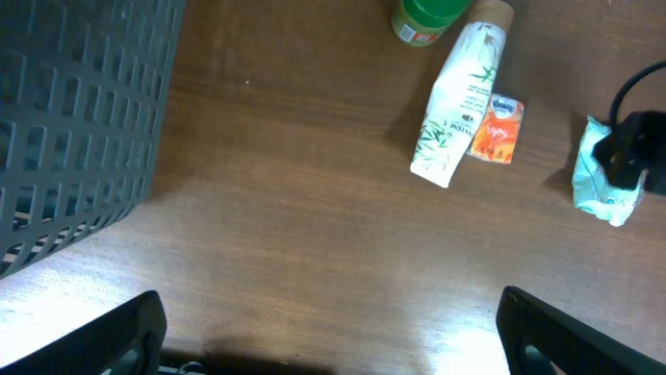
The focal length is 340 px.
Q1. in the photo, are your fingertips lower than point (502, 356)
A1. No.

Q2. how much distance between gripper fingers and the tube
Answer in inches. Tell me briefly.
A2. Something like 14.3 inches.

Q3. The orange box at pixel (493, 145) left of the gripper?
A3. no

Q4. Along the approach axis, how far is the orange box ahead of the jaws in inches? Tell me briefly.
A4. The orange box: 12.3 inches.

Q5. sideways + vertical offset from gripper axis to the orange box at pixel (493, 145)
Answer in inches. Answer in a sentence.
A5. The gripper should go 7.4 inches to the right and 2.3 inches down.

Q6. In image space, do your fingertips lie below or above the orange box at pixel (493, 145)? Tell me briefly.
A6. The fingertips appear below the orange box at pixel (493, 145) in the picture.

